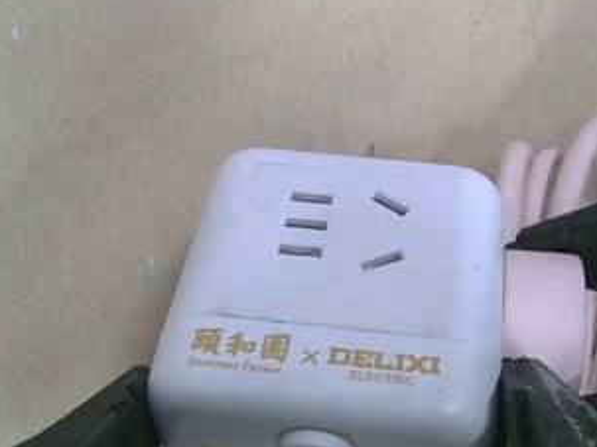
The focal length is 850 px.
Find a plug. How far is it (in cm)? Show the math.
Location: (330, 337)
Opposite edges: (162, 332), (499, 366)
Size in pixels = sqrt((499 - 162)^2 + (366 - 332)^2) = 339 px
Physical size: about 5.5 cm
Depth = focal length * physical size / size in pixels = 850 * 5.5 / 339 = 13.8 cm
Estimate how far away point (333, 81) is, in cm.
22.2
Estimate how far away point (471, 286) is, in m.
0.143
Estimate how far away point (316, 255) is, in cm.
14.5
